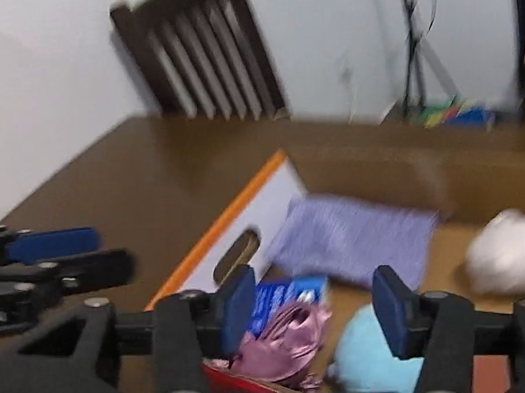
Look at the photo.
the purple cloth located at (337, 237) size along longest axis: 123 mm
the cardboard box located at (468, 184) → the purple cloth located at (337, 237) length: 118 mm
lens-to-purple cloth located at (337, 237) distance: 355 mm
